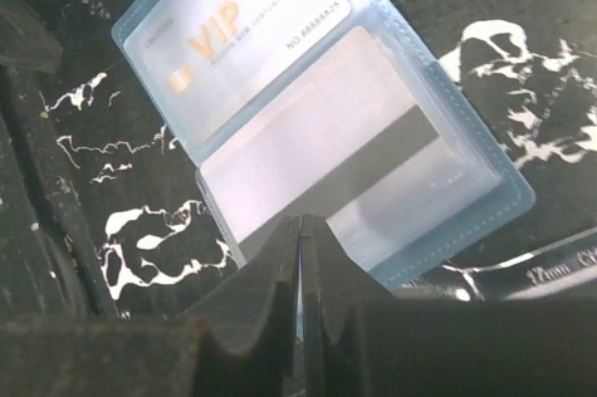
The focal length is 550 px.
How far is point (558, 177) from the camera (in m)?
0.18
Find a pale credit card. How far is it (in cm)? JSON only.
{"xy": [255, 4], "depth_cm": 20.3}
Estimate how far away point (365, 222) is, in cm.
18.2
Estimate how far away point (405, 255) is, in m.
0.19
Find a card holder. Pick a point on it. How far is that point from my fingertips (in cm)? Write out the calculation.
Where the fingertips would meet: at (299, 225), depth ~ 14.9 cm
Card holder: at (322, 118), depth ~ 18.9 cm
Forward = object depth - fingertip depth = 18.9 - 14.9 = 4.0 cm
Right of the fingertips ~ 0.7 cm
Down from the fingertips ~ -3.2 cm
Distance = sqrt(forward**2 + right**2 + down**2) = sqrt(4.0**2 + 0.7**2 + (-3.2)**2) = 5.2 cm
